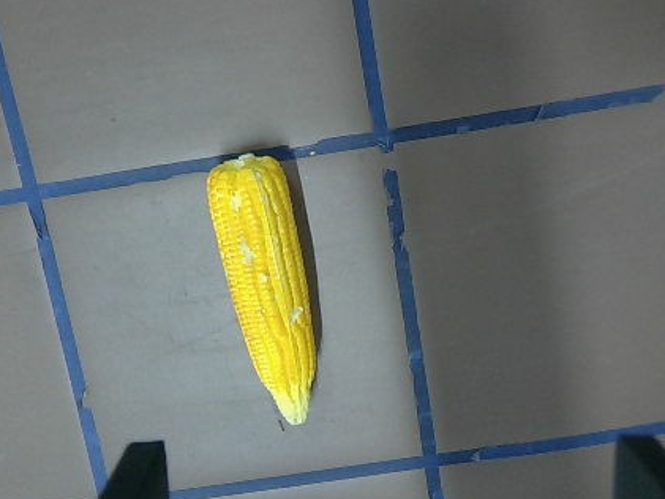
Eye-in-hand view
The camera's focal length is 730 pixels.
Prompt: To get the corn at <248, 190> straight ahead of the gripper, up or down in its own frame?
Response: Up

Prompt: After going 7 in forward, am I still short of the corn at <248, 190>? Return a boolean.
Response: True

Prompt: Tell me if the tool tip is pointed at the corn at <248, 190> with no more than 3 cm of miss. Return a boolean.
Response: False

